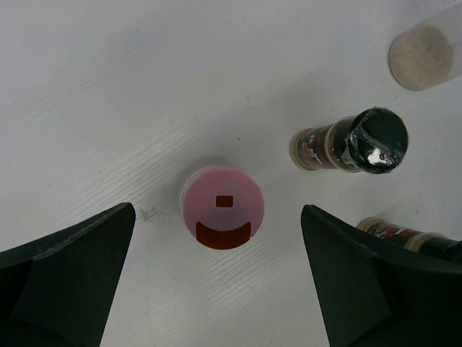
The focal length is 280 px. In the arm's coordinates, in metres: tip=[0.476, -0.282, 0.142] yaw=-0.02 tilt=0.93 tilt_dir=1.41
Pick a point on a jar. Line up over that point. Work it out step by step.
Jar: at (222, 206)
Spot straight below the gripper: (216, 209)
Error right in the image ≈ 0.003 m
Error up in the image ≈ 0.001 m
Image right, in the arm's axes = (cos(yaw), sin(yaw)) = (cos(-0.02), sin(-0.02)) = (1.000, -0.020)
Image up, in the arm's axes = (-sin(yaw), cos(yaw)) = (0.020, 1.000)
Move = error right × image right + error up × image up = 0.003 × (1.000, -0.020) + 0.001 × (0.020, 1.000) = (0.003, 0.001) m
New position = tip + move = (0.476, -0.282) + (0.003, 0.001) = (0.479, -0.281) m
Distance to move = √(0.003² + 0.001²) = 0.003 m
Lined up to begin with (within 0.02 m)? 0.003 < 0.02, so yes
